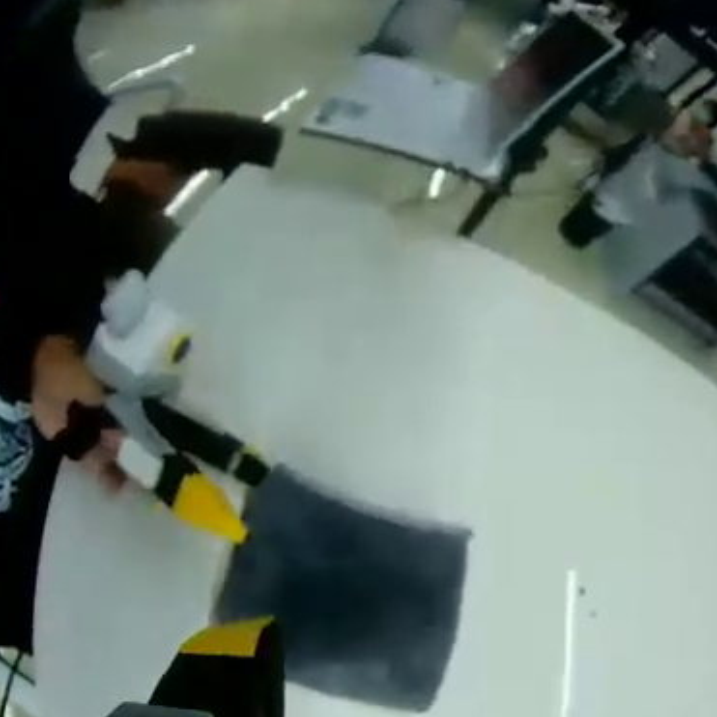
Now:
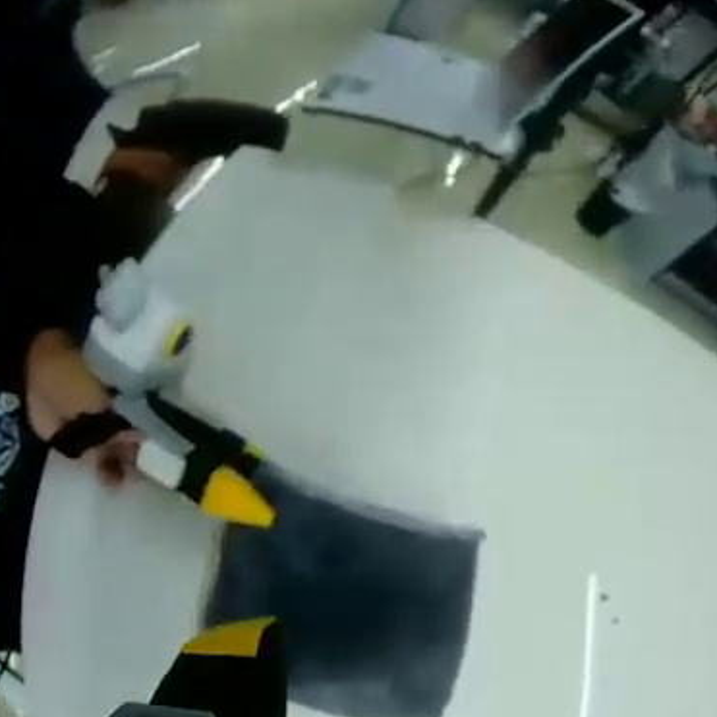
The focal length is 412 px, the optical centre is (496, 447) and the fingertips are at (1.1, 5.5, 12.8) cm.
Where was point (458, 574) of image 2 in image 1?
[449, 571]
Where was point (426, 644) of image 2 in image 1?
[423, 626]
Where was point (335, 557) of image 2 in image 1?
[334, 553]
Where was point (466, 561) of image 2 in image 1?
[456, 558]
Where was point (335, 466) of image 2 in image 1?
[329, 465]
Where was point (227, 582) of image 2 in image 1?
[239, 574]
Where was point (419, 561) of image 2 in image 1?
[412, 557]
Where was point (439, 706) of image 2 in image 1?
[433, 688]
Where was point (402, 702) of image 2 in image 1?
[400, 684]
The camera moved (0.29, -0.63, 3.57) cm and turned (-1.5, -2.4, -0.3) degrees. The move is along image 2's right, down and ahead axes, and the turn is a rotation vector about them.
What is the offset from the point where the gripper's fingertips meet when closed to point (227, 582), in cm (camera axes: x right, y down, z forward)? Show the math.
Same point in image 1: (239, 574)
Lens distortion: too large to triangulate
Depth by eye ≈ 24.8 cm
Right of the camera ≈ -20.2 cm
Down from the camera ≈ 10.1 cm
From the fingertips = (right, down, depth) - fingertips = (-20.2, 10.1, 24.8) - (1.1, 5.5, 12.8) = (-21.3, 4.6, 12.0) cm
Would closing now pinch that exact spot? no
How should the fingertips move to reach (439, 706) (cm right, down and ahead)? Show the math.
Same point in image 1: (433, 688)
Lens distortion: too large to triangulate
Depth by eye ≈ 29.2 cm
Right of the camera ≈ -4.8 cm
Down from the camera ≈ 21.6 cm
From the fingertips = (right, down, depth) - fingertips = (-4.8, 21.6, 29.2) - (1.1, 5.5, 12.8) = (-5.9, 16.1, 16.4) cm
Would closing now pinch that exact spot? no
